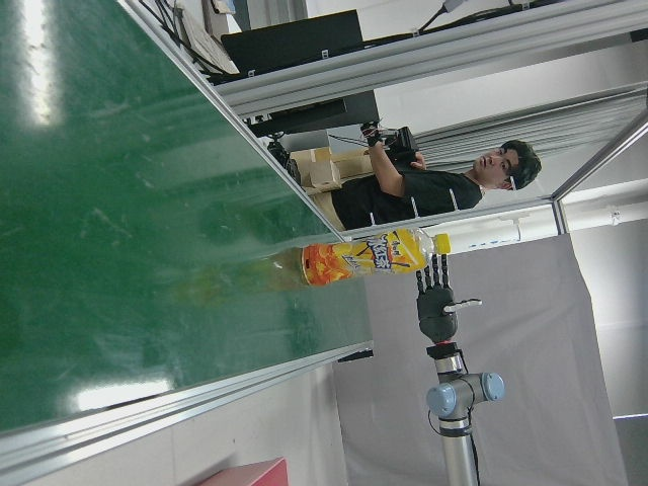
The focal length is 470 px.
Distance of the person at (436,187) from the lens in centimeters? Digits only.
187.8
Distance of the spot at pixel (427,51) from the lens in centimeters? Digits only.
65.3
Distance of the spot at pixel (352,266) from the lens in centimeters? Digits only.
72.4
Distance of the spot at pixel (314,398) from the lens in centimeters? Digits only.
140.8
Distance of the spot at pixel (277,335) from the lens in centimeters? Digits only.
51.3
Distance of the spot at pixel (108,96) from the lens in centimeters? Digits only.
26.7
